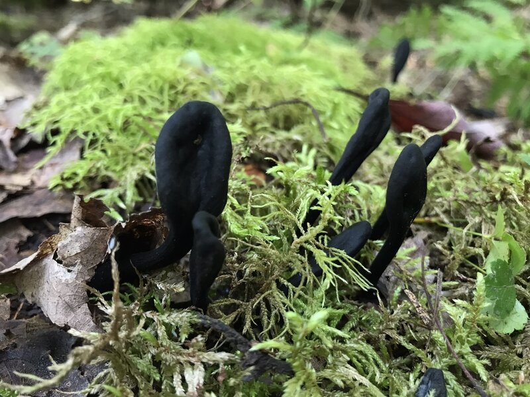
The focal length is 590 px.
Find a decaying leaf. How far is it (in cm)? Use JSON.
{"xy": [443, 120], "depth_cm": 27.7}
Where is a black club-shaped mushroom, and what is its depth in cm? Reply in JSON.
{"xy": [181, 186], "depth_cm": 16.6}
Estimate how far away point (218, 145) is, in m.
0.167
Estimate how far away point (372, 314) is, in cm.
18.7
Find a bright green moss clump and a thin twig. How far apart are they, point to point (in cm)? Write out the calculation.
Bright green moss clump: pixel (180, 75), depth ≈ 27.0 cm
Thin twig: pixel (295, 102), depth ≈ 25.8 cm
Difference across the image ≈ 5.4 cm
Depth difference = 27.0 - 25.8 = 1.2 cm
Distance = sqrt(difference across the image^2 + depth difference^2) = sqrt(5.4^2 + 1.2^2) = 5.5 cm
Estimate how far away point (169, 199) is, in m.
0.165
